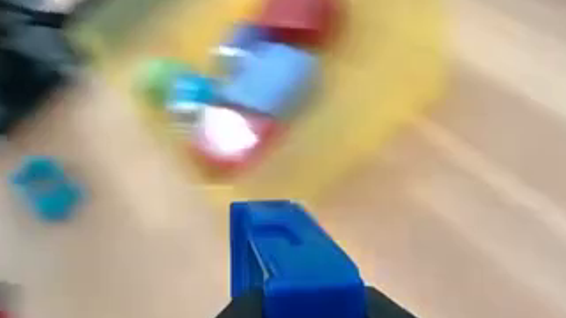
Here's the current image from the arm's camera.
**Question:** Would you be wrong to say the yellow plastic tray at (x=165, y=16) is in neither the centre nor the left of the picture?
**Answer:** yes

**Question:** Would the part of the yellow plastic tray at (x=165, y=16) survive a crop that discards the right half of the image?
**Answer:** yes

